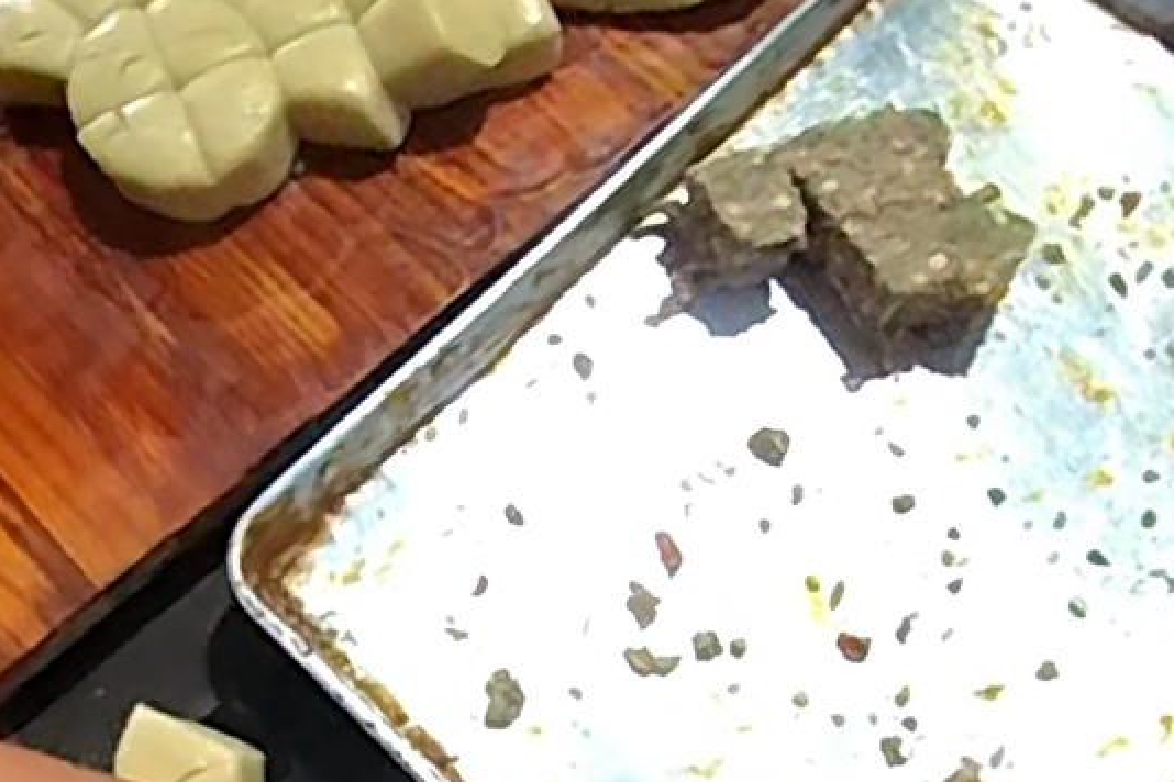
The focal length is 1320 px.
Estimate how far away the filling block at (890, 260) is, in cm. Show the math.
Edges: (894, 108), (894, 373)
Real span ≈ 13.6 cm
Span in pixels = 373 − 108 = 265 px
Distance = focal length × real span ÷ span in pixels = 1320 × 13.6 ÷ 265 = 67.7 cm
